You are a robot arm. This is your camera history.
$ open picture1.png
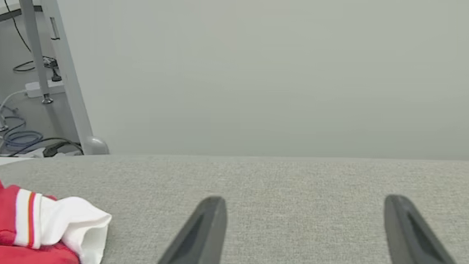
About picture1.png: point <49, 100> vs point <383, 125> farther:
Point <49, 100>.
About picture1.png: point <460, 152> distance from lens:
25.5 inches.
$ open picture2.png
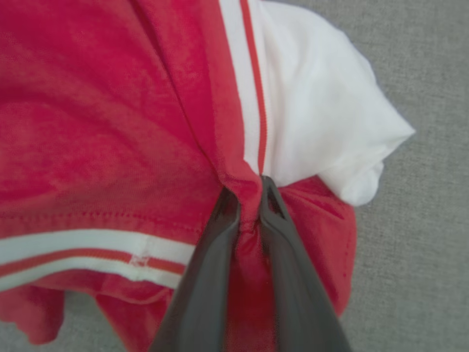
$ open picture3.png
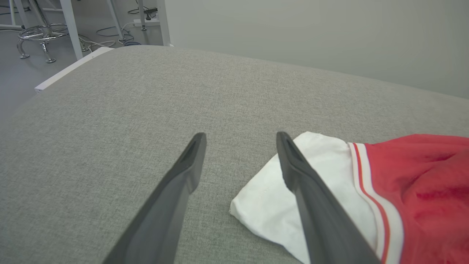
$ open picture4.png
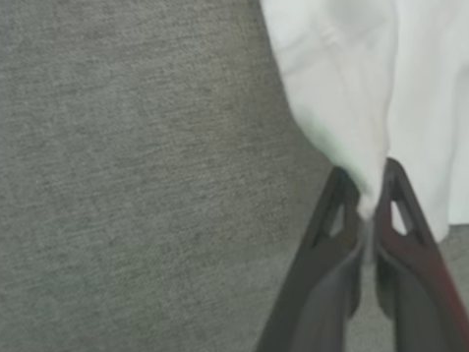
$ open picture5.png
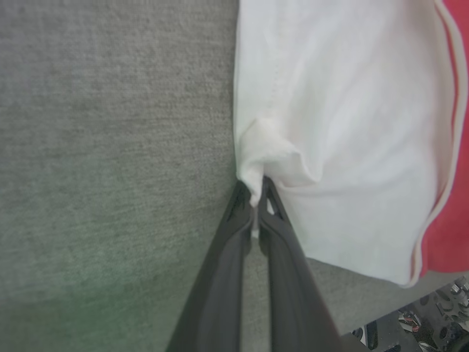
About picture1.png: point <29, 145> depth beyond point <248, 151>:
23.5 inches.
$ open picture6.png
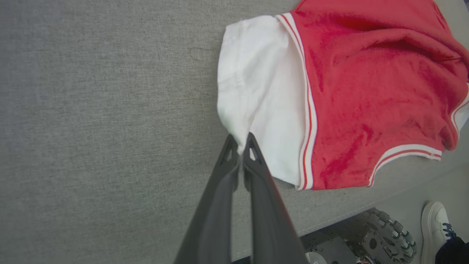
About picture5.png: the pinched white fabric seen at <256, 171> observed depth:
3.4 inches.
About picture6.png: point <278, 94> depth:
6.2 inches.
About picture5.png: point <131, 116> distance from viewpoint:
3.0 inches.
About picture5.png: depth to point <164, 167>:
3.3 inches.
